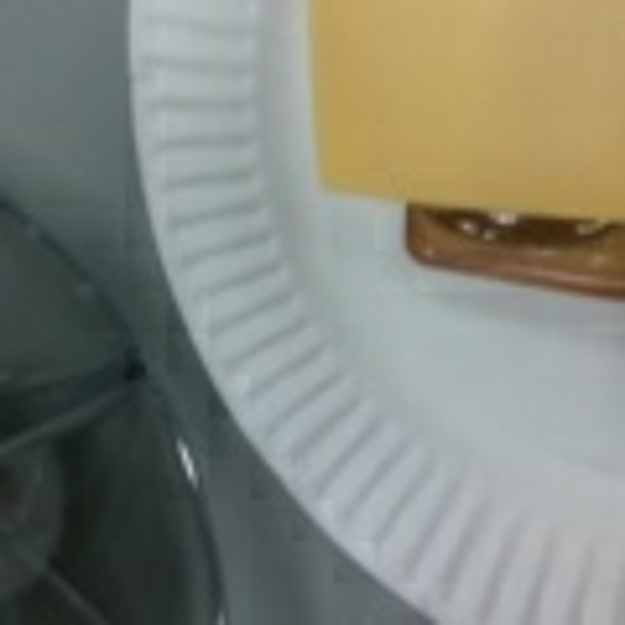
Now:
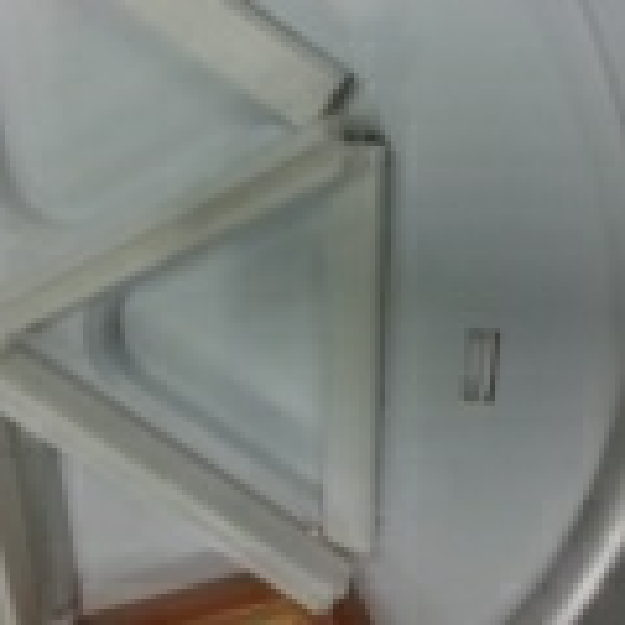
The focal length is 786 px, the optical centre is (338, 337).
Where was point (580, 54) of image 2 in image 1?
out of view
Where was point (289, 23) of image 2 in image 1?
out of view
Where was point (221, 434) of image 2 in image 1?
out of view
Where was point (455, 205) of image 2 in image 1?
out of view
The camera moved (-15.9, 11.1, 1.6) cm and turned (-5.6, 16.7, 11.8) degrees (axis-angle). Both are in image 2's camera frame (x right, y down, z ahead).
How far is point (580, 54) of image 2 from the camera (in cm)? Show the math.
Same point in image 1: out of view, so can't triangulate
Estimated depth ~ 11.9 cm
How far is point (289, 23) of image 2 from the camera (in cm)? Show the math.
Same point in image 1: out of view, so can't triangulate
Estimated depth ~ 13.2 cm
